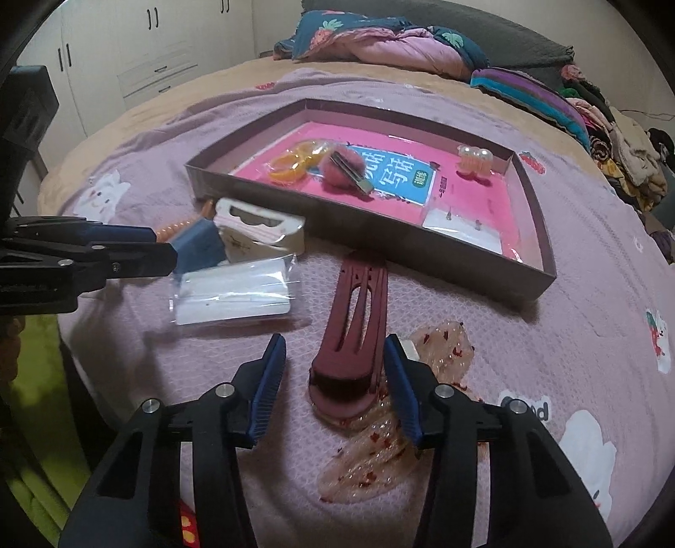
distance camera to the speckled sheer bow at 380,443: 3.5 inches
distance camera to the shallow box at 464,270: 5.9 inches
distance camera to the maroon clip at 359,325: 5.2 inches
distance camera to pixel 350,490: 3.4 inches
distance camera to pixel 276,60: 43.8 inches
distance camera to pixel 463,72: 33.0 inches
